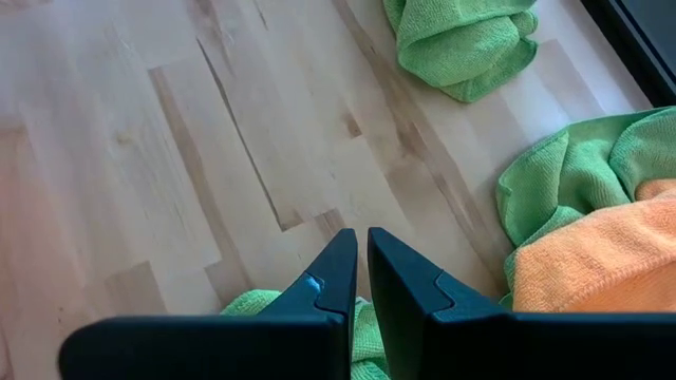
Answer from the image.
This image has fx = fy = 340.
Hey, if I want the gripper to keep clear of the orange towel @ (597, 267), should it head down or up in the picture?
Up.
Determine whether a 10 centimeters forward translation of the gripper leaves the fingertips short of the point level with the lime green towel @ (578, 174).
Yep.
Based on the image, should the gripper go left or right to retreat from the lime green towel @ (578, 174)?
Left.
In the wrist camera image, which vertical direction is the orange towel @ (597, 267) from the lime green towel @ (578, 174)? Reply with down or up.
Down.
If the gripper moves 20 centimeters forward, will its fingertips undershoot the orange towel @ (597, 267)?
Nope.
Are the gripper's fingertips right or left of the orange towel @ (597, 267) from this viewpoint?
Left.
